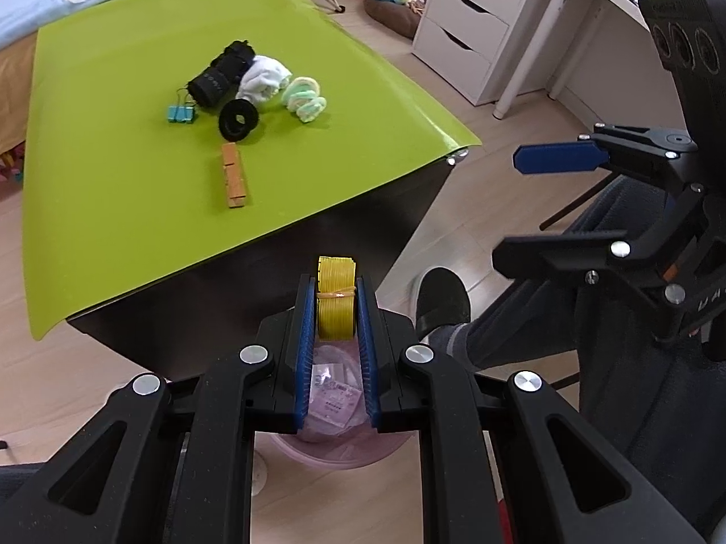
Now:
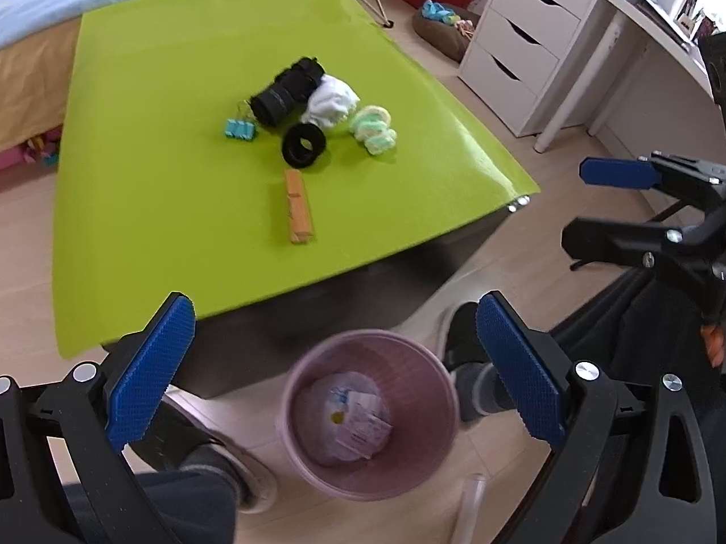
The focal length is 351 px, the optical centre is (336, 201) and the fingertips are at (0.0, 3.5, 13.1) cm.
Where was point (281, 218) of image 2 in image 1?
[219, 188]
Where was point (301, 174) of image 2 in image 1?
[237, 146]
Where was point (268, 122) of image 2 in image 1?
[206, 103]
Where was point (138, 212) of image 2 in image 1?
[94, 200]
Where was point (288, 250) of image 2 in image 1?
[226, 215]
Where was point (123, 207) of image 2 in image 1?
[81, 197]
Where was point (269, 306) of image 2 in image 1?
[217, 272]
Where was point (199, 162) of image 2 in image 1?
[146, 147]
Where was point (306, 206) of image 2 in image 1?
[241, 173]
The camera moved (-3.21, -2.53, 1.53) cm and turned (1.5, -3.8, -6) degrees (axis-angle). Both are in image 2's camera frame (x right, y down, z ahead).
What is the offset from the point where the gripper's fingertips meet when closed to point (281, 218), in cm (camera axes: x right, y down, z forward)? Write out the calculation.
Match in image 1: (219, 188)
Lens distortion: too large to triangulate
Estimated depth ≈ 26.2 cm
Right of the camera = (x − centre x) × depth ÷ focal length = (281 − 336) × 26.2 ÷ 351 = -4.1 cm
Down from the camera = (y − centre y) × depth ÷ focal length = (218 − 201) × 26.2 ÷ 351 = 1.3 cm
Offset = (right, down, depth) − fingertips = (-4.1, 1.3, 26.2) − (0.0, 3.5, 13.1) = (-4.1, -2.2, 13.1) cm
Would the fingertips close on that exact spot? no
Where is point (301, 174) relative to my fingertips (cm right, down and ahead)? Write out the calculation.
Match in image 1: (237, 146)
Lens distortion: too large to triangulate
Estimated depth ≈ 27.8 cm
Right of the camera = (x − centre x) × depth ÷ focal length = (301 − 336) × 27.8 ÷ 351 = -2.8 cm
Down from the camera = (y − centre y) × depth ÷ focal length = (174 − 201) × 27.8 ÷ 351 = -2.1 cm
Offset = (right, down, depth) − fingertips = (-2.8, -2.1, 27.8) − (0.0, 3.5, 13.1) = (-2.8, -5.6, 14.7) cm
Would the fingertips close on that exact spot? no
